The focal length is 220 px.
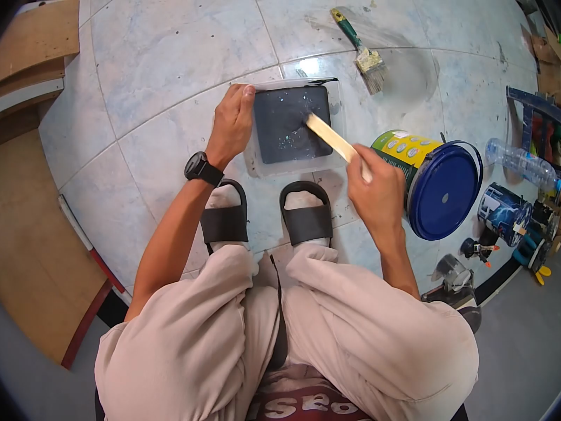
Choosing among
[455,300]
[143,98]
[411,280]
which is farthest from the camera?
[455,300]

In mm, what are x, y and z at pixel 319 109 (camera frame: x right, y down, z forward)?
(73, -193, 377)

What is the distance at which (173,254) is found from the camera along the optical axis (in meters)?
0.30

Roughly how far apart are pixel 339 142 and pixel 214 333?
31.5 centimetres

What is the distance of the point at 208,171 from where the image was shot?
0.31 meters

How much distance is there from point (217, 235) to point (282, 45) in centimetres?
41.4

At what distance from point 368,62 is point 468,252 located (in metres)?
0.79

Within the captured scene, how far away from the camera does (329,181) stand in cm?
48.3

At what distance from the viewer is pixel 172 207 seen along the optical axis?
0.31m

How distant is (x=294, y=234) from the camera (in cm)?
47.0

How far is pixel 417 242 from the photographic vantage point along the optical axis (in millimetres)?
596

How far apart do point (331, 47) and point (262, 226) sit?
0.43 m

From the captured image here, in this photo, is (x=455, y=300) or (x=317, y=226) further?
(x=455, y=300)

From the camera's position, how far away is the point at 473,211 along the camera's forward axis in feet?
1.86

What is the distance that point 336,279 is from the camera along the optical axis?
301 mm

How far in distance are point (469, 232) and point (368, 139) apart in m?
0.63

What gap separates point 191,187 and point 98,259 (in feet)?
1.72

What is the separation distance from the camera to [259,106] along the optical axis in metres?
0.37

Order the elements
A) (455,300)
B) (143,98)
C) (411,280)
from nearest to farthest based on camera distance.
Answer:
1. (411,280)
2. (143,98)
3. (455,300)

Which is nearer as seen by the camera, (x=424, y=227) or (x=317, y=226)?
(x=424, y=227)

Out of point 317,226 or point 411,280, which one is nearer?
point 411,280

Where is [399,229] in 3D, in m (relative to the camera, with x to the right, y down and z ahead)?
(0.170, 0.027, 0.277)

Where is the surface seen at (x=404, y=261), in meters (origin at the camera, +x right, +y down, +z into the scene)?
(0.187, 0.077, 0.283)
